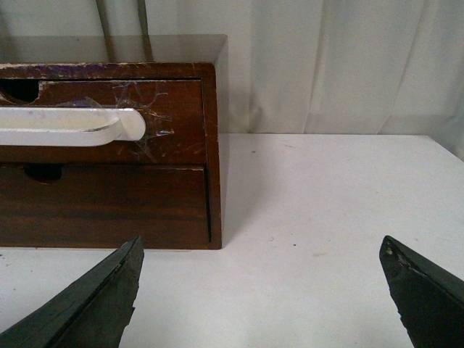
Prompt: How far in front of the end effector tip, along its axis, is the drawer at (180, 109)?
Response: 6.9 in.

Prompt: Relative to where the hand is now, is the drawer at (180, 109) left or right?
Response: Left.

